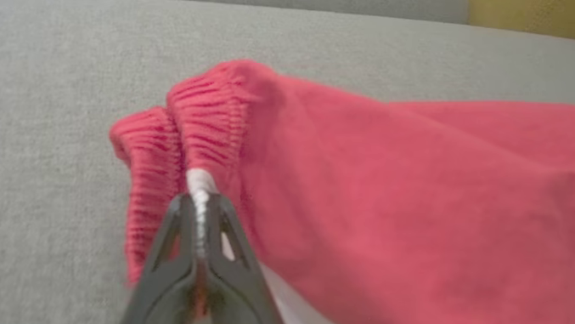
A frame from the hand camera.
Prompt: I'd like the distance from the camera to the garment at pixel (462, 230). Measure in cm.
Response: Approximately 12.4 centimetres

Prompt: I'd like the distance from the camera to point (487, 62). Measure in cm.
Response: Approximately 33.6 centimetres

Prompt: In terms of distance from the camera, does point (241, 319) exceed point (414, 169)? Return a boolean.
Response: False

Prompt: The garment at pixel (462, 230) from point (3, 293), distance? Measure in cm.
Response: Approximately 14.2 centimetres

Prompt: Is it point (3, 293) or point (80, 152) that's farther from the camera?
Response: Point (80, 152)

Prompt: Measure point (2, 298) to point (80, 152), straight line. Measure in cm.
Response: Approximately 6.8 centimetres

